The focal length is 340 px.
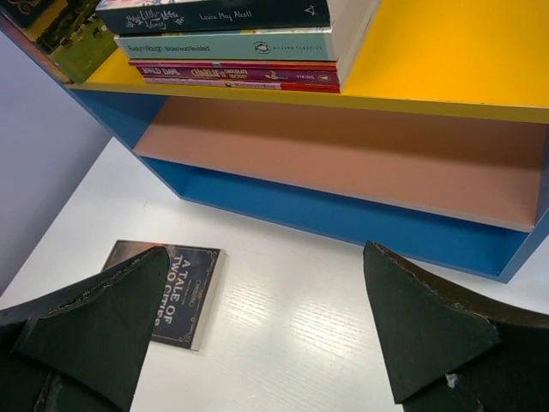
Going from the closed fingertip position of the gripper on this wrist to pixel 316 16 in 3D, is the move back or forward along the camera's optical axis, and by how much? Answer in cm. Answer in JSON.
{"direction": "forward", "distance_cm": 4.3}

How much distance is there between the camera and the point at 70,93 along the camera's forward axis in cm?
40.5

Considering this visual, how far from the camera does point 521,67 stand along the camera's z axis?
0.648ft

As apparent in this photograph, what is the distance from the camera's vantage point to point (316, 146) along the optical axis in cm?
38.6

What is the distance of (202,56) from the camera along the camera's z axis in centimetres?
25.5

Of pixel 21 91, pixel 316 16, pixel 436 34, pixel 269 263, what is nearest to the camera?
pixel 316 16

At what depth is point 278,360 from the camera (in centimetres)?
42.2

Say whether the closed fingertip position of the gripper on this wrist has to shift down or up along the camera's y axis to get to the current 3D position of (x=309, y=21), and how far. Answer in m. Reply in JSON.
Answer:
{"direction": "up", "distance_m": 0.128}

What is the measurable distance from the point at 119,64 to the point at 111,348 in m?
0.342

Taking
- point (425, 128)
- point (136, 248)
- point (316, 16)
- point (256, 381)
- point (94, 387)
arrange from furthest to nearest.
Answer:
1. point (136, 248)
2. point (256, 381)
3. point (425, 128)
4. point (316, 16)
5. point (94, 387)

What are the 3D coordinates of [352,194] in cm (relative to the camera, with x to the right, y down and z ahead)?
(7.8, -1.4, 34.9)

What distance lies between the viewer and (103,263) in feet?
1.940

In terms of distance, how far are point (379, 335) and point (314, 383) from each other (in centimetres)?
31.4

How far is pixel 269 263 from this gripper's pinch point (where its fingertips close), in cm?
34.8

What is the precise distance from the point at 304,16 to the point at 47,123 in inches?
26.97

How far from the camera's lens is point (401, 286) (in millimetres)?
102

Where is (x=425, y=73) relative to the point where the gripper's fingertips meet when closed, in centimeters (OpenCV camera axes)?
(10.2, -10.7, 6.9)

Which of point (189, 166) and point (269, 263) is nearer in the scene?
point (269, 263)

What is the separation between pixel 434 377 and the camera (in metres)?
0.081

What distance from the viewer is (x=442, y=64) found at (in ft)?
0.712

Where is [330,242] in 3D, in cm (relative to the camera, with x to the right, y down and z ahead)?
(7.7, 4.8, 47.9)

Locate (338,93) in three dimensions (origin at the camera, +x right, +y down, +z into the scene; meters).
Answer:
(0.043, -0.079, 0.233)

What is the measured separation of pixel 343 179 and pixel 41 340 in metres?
0.313

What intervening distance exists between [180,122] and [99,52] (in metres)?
0.142

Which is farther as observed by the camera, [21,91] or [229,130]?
[21,91]

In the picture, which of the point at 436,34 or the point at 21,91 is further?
the point at 21,91

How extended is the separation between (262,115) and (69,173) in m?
0.533
